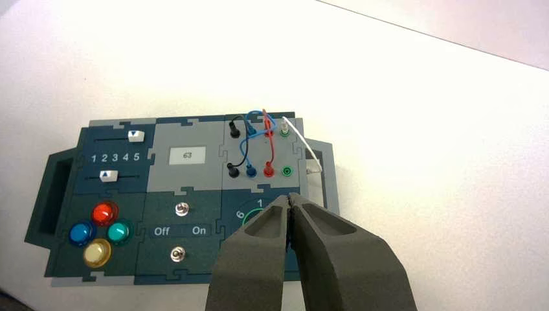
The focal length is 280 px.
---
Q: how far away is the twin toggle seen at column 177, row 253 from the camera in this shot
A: 32.9 centimeters
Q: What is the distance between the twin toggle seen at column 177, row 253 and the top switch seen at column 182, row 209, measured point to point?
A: 5.3 centimeters
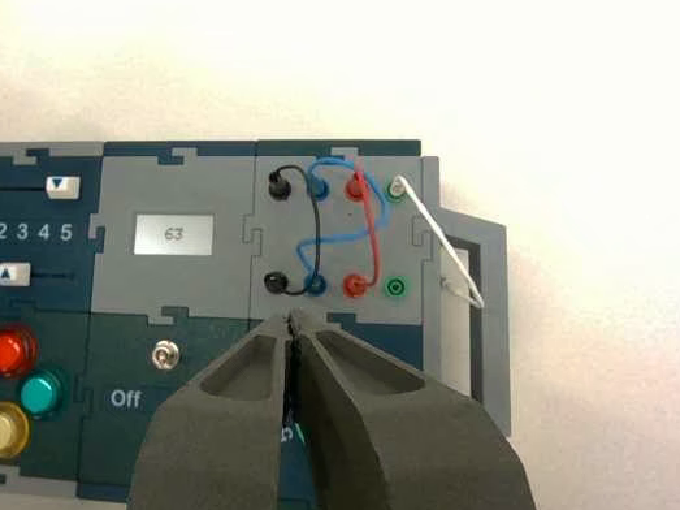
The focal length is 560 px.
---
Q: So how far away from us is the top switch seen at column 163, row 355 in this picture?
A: 32.2 centimeters
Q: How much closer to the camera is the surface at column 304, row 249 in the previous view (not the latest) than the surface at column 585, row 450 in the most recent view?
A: 29.6 centimeters
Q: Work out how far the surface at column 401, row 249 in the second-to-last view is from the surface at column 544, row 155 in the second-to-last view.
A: 29.3 centimeters
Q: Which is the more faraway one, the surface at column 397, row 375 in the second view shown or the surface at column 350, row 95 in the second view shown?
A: the surface at column 350, row 95 in the second view shown
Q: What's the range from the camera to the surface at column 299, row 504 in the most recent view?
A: 31.8 centimeters
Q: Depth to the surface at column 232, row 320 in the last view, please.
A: 32.8 centimeters
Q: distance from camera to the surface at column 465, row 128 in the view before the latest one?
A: 46.6 centimeters
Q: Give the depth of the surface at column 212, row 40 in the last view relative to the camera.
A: 43.9 centimeters
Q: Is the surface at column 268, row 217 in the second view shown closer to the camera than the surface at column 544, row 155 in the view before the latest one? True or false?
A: true
